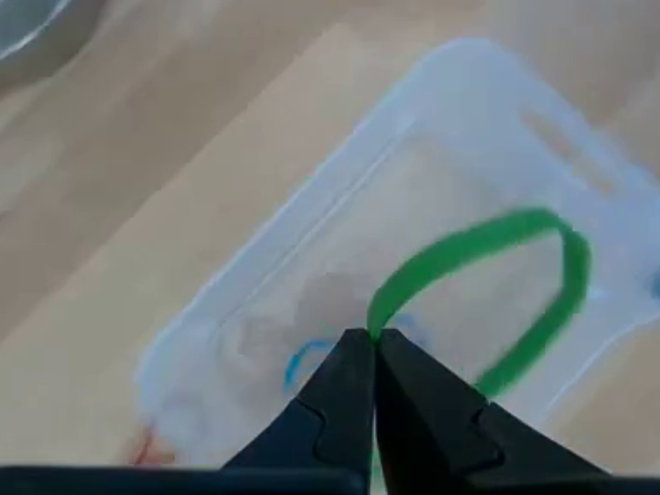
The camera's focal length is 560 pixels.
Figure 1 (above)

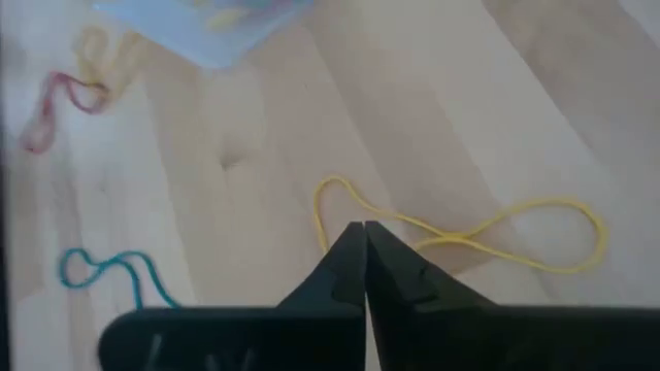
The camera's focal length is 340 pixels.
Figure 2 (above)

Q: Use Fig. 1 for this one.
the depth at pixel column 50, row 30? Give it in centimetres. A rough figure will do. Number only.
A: 27
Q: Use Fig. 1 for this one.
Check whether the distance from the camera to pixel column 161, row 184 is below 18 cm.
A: no
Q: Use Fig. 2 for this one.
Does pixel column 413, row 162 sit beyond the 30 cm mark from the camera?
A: no
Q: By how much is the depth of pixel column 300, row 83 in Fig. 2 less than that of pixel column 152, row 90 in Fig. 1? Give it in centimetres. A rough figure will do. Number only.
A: 8
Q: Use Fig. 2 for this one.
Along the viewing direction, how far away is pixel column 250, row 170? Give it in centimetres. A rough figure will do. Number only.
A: 22
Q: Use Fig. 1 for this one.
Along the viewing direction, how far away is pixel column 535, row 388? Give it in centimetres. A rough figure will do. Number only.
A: 29
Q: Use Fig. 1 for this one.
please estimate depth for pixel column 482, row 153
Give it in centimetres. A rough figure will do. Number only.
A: 30
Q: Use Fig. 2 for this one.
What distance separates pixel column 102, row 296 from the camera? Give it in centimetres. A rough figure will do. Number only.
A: 24
